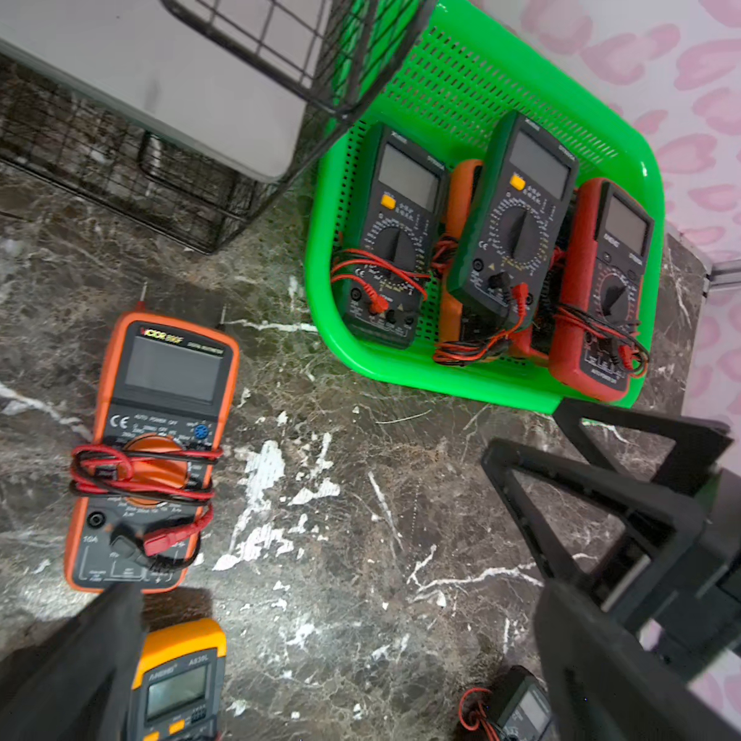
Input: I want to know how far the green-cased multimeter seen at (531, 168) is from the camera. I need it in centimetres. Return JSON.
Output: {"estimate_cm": 36.3}
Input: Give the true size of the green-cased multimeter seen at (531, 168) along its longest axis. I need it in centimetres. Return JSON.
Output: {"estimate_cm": 16.5}
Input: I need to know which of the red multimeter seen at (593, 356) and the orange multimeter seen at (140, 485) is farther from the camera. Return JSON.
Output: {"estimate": "red multimeter"}
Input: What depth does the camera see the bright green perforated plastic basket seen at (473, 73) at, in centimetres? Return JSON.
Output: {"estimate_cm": 32.7}
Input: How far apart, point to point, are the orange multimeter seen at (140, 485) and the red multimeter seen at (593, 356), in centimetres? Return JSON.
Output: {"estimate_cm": 37.8}
